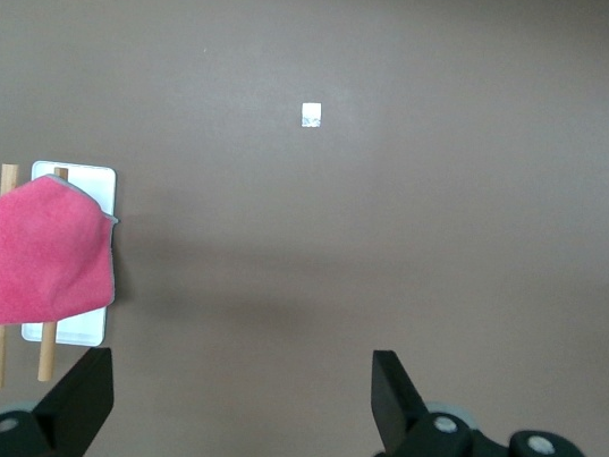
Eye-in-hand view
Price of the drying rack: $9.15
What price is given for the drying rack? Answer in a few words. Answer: $9.15
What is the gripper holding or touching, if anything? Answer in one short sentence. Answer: The gripper isn't holding or touching anything.
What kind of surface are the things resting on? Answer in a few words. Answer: A plain, smooth grey-brown surface.
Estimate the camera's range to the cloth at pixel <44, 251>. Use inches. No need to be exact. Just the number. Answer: 18
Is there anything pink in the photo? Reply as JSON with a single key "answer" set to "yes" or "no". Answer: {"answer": "yes"}
